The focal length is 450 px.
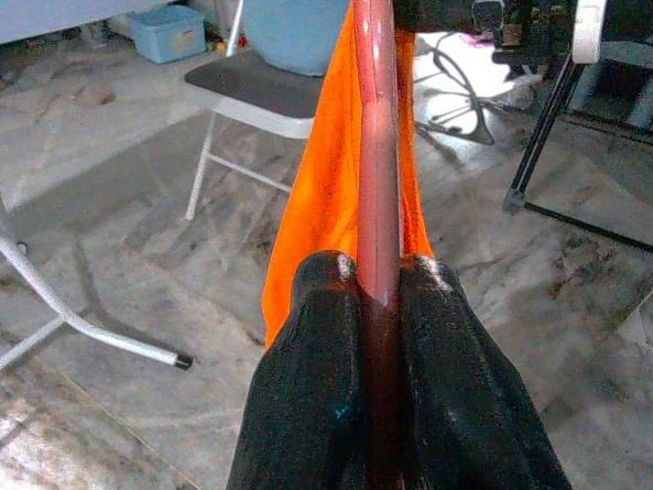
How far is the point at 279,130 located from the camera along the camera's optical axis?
0.90 meters

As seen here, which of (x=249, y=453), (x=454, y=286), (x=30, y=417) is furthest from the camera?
(x=30, y=417)

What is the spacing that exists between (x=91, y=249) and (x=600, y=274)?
1.33m

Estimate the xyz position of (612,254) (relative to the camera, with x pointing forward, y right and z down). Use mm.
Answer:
(1234, 812, 28)

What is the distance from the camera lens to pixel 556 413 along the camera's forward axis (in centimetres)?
87.4

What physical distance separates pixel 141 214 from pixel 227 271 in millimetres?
335

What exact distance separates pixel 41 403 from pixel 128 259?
375mm

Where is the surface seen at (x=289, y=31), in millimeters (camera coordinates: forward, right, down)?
(985, -82, -469)

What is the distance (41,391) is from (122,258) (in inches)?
13.98

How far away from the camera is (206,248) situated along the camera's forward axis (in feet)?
3.78

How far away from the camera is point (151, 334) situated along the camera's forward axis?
956 millimetres

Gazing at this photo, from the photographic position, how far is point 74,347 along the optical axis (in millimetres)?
928

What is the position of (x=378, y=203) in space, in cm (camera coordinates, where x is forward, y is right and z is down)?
(8.8, 1.0, -0.8)

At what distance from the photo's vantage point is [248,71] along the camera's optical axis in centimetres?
103.0

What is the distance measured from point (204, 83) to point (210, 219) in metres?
0.39

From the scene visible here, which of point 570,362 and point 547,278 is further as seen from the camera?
point 547,278

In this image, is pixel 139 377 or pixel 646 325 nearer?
pixel 139 377

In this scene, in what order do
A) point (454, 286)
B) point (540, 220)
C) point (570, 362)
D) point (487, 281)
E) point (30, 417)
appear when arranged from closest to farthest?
1. point (454, 286)
2. point (30, 417)
3. point (570, 362)
4. point (487, 281)
5. point (540, 220)

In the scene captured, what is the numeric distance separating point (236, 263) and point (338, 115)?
99.8 cm

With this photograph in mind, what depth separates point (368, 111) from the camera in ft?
0.33

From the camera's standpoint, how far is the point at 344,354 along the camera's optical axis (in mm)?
63

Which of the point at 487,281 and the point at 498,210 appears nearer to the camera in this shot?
the point at 487,281

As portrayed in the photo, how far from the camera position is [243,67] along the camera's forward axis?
1.04m
